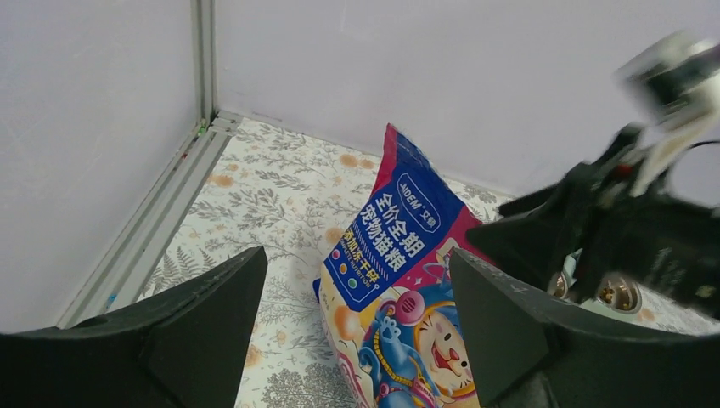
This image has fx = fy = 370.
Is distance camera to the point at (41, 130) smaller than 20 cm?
No.
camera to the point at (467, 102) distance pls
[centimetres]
Around 71.1 cm.
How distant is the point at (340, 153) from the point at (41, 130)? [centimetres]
Just about 50.4 cm.
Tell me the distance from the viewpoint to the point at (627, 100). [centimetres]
That's 67.6 cm.
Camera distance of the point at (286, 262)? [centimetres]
Roughly 58.0 cm.
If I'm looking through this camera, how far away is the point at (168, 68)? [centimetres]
58.0 cm.
